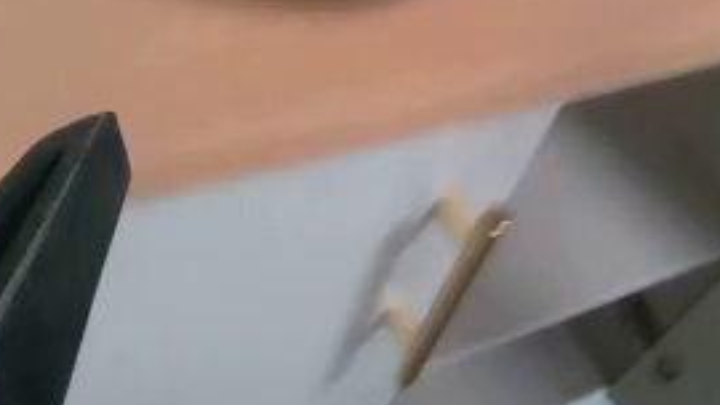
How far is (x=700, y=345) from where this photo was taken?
80.6cm

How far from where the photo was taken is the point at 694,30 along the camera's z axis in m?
0.263

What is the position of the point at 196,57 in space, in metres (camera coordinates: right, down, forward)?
(-0.038, -0.034, 0.202)

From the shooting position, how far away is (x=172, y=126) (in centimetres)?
18.8

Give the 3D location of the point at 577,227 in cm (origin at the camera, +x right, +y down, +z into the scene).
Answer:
(17.6, 2.0, 70.2)

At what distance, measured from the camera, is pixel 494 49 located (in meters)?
0.232

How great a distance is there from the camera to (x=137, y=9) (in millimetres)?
208

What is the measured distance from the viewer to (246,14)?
216 mm

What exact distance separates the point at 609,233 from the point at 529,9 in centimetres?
49.2

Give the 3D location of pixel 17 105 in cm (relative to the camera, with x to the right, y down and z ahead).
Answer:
(-7.0, -2.0, 18.0)

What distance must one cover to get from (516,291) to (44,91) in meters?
0.509

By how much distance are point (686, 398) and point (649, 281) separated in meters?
0.221

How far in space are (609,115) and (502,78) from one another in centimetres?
60.1

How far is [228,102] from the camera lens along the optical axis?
0.196m

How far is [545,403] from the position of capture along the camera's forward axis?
904mm

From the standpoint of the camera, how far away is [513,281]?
655mm
